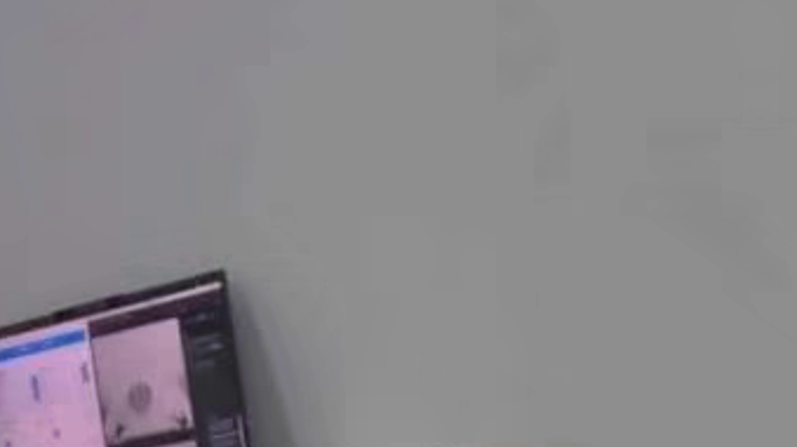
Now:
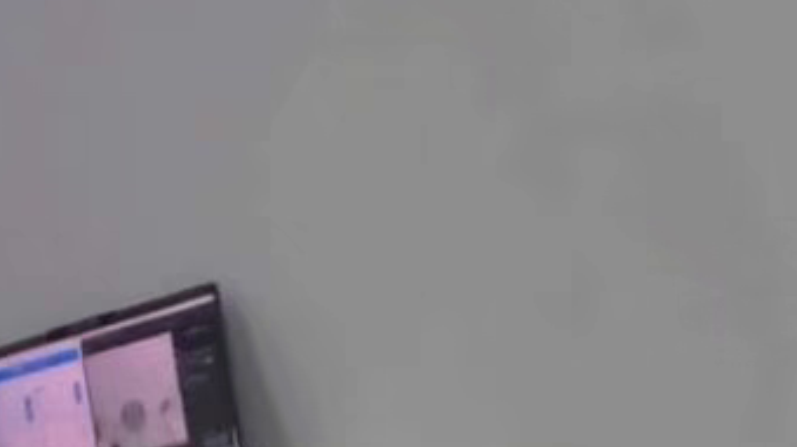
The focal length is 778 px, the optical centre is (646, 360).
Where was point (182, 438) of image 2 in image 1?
[187, 422]
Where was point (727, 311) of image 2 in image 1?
[728, 318]
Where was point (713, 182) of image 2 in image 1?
[718, 191]
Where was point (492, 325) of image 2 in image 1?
[496, 323]
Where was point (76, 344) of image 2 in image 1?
[83, 326]
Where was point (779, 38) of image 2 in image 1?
[788, 53]
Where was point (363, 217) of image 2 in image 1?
[372, 211]
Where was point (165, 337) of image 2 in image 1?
[172, 322]
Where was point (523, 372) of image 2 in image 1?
[525, 370]
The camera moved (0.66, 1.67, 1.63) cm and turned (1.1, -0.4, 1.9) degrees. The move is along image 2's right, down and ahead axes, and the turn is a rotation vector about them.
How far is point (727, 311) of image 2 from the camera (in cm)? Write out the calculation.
In image 1: (728, 318)
Lens distortion: small
Corrected for the turn = (728, 318) rotated by (-1.1, 0.4, -1.9) degrees = (732, 330)
Parallax in y = 330 - 311 = 19 px
Pixels from centre = 330 - 360 = -30 px
Depth = (focal length × move down - pixels from centre × move ahead) / parallax = (778 × 1.67 - (-30) × 1.63) / 19 = (1299.26 - (-48.9)) / 19 = 1348.16 / 19 = 71.0 cm
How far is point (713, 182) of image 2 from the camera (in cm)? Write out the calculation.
In image 1: (718, 191)
Lens distortion: small
Corrected for the turn = (718, 191) rotated by (-1.1, 0.4, -1.9) degrees = (718, 204)
Parallax in y = 204 - 182 = 22 px
Pixels from centre = 204 - 360 = -156 px
Depth = (focal length × move down - pixels from centre × move ahead) / parallax = (778 × 1.67 - (-156) × 1.63) / 22 = (1299.26 - (-254.28)) / 22 = 1553.54 / 22 = 70.6 cm
